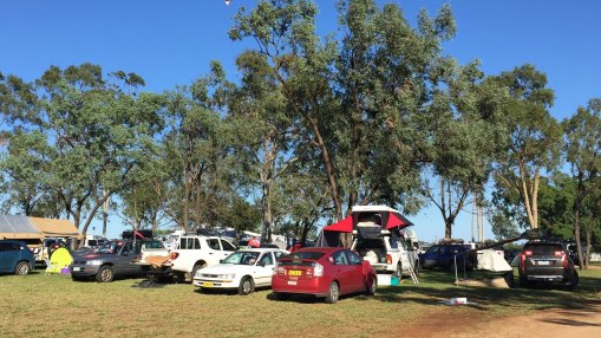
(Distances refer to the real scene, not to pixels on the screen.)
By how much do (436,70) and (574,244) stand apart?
849 inches

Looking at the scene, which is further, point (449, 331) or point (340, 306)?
point (340, 306)

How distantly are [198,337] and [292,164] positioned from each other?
80.7 ft

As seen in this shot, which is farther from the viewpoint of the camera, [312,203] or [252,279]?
[312,203]

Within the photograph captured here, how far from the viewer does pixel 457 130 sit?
920 inches

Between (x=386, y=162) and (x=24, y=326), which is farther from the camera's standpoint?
(x=386, y=162)

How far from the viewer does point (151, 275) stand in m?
19.0

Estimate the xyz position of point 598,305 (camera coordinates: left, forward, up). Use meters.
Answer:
(-7.66, 14.32, -3.51)

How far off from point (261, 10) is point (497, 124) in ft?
39.8

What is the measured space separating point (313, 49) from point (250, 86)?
7.51 metres

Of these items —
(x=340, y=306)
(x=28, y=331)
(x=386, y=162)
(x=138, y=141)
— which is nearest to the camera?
(x=28, y=331)

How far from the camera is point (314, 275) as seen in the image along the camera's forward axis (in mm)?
13865

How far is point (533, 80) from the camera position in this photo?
114 ft

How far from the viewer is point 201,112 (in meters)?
35.1

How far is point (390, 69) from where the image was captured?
2413 centimetres

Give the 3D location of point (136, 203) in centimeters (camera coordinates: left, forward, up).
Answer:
(1863, 6221, -395)

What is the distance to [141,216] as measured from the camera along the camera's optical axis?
64.2m

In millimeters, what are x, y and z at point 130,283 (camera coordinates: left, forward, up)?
(6193, 19915, -4149)

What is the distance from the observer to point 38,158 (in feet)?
118

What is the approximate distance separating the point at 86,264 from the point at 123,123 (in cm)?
1925

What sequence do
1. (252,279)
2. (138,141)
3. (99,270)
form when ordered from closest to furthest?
(252,279) → (99,270) → (138,141)

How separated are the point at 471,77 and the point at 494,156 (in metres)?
7.63

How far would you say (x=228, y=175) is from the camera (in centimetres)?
4370
